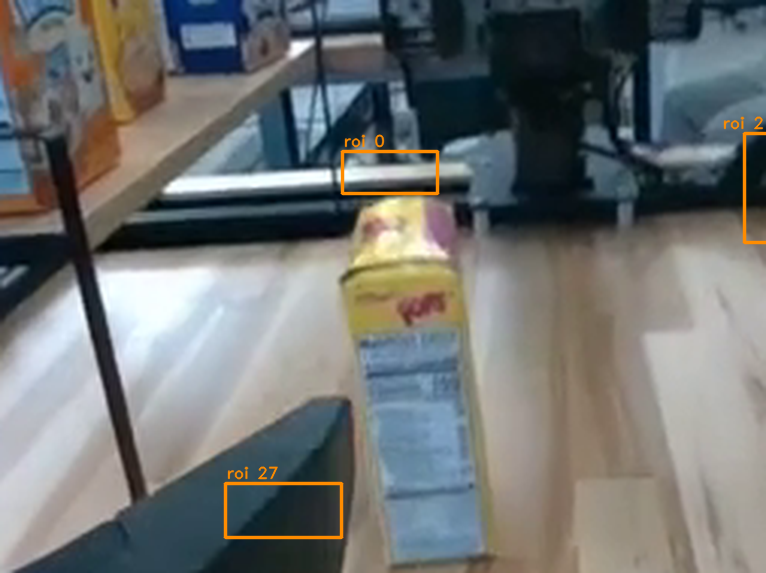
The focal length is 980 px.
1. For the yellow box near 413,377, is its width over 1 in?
yes
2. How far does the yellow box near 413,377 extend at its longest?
about 5.6 in
